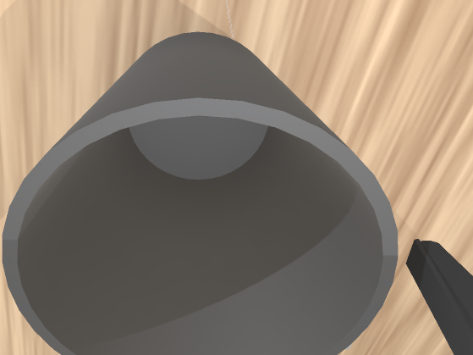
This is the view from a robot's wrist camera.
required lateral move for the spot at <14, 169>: Left
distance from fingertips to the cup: 50 mm
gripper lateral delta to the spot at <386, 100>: Right by 69 mm
